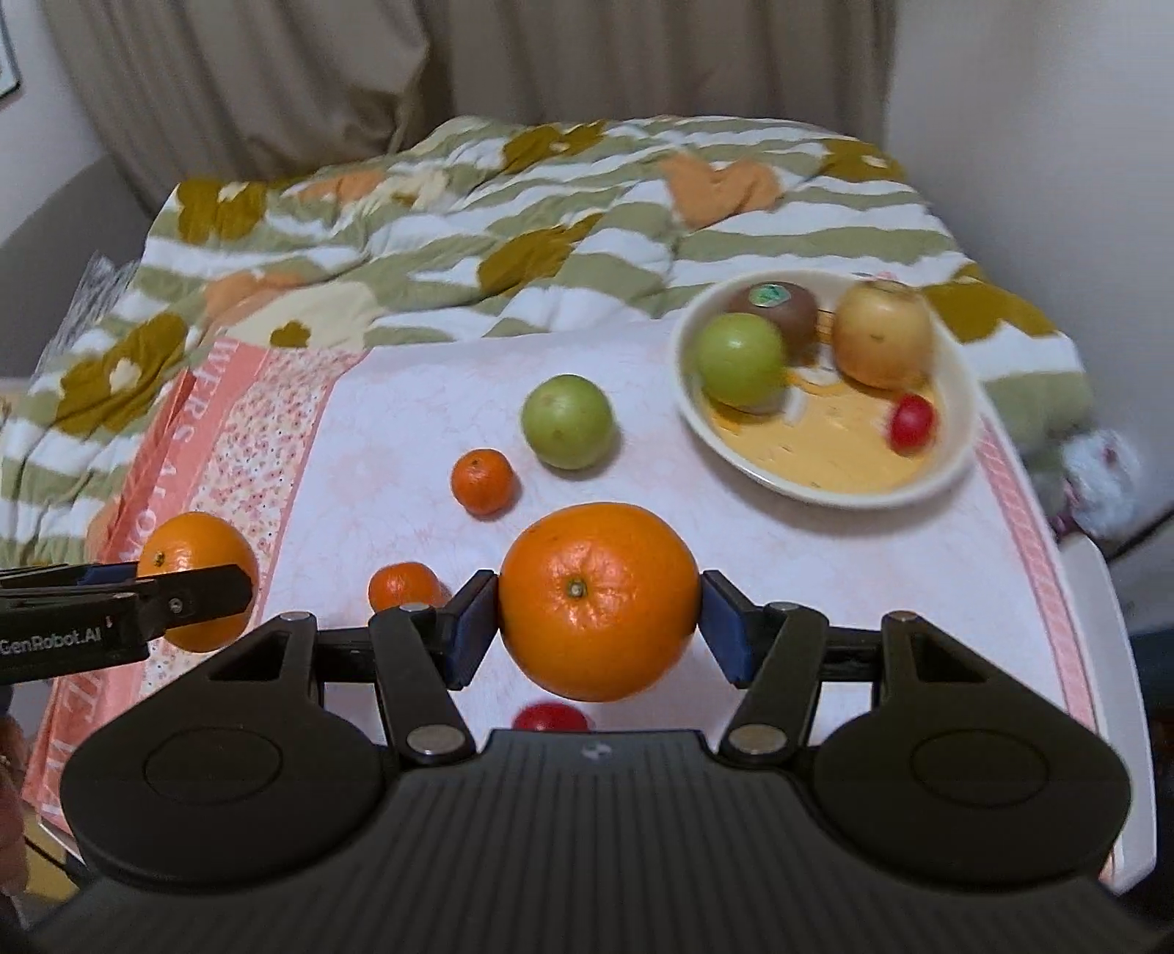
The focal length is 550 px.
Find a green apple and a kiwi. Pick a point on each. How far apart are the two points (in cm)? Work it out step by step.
Green apple: pixel (742, 360), depth ≈ 29.7 cm
Kiwi: pixel (775, 309), depth ≈ 32.3 cm
Gap in the image plane ≈ 4.9 cm
Depth gap = 32.3 − 29.7 = 2.6 cm
Total distance = √(gap in the image plane² + depth gap²) = √(4.9² + 2.6²) = 5.5 cm
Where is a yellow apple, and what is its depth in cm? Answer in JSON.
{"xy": [885, 335], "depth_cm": 28.8}
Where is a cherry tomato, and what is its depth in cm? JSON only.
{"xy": [912, 423], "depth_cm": 28.1}
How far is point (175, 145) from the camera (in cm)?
103.4
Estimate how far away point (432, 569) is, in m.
0.29
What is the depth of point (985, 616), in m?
0.23
